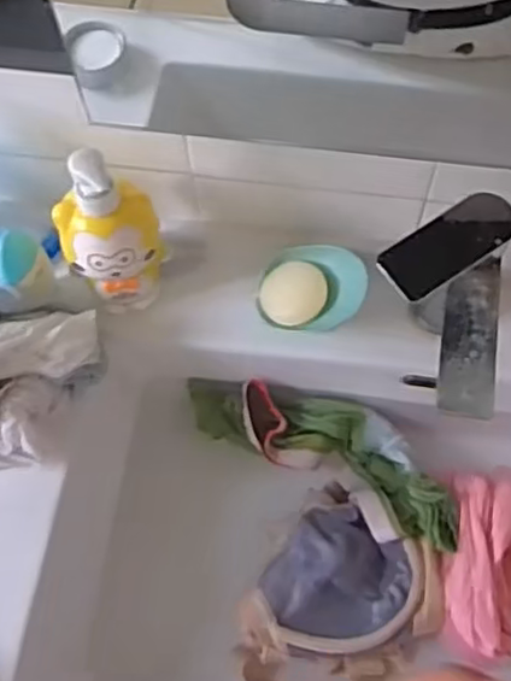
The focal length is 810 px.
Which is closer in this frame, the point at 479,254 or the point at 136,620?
the point at 479,254

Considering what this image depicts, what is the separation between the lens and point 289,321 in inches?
27.27

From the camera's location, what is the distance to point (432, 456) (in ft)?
2.83

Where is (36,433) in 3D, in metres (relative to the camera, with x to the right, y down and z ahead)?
(-0.175, 0.074, 0.664)

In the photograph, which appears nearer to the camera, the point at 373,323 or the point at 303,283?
the point at 303,283

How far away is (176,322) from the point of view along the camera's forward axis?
76.2 cm

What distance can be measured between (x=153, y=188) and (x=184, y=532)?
325mm

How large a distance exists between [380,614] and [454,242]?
1.081 feet

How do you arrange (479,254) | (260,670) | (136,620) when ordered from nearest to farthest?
(479,254)
(260,670)
(136,620)

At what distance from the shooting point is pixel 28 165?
76.3 cm

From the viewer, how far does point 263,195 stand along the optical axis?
0.75 m

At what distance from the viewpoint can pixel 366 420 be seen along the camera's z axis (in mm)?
761

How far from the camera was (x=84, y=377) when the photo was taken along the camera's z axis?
2.267 ft

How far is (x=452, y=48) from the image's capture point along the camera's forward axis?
2.649 ft

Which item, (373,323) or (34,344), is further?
(373,323)

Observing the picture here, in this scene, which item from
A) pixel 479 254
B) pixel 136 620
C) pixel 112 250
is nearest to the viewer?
pixel 479 254

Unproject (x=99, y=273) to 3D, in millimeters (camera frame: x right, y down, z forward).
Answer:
(-123, -54, 640)

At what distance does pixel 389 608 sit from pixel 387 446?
141 mm

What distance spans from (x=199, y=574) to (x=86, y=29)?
0.56m

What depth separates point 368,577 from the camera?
27.91 inches

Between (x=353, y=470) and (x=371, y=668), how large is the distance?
169 mm

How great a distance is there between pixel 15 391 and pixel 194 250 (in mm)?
202

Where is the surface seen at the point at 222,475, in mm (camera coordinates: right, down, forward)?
(-31, 129, 787)
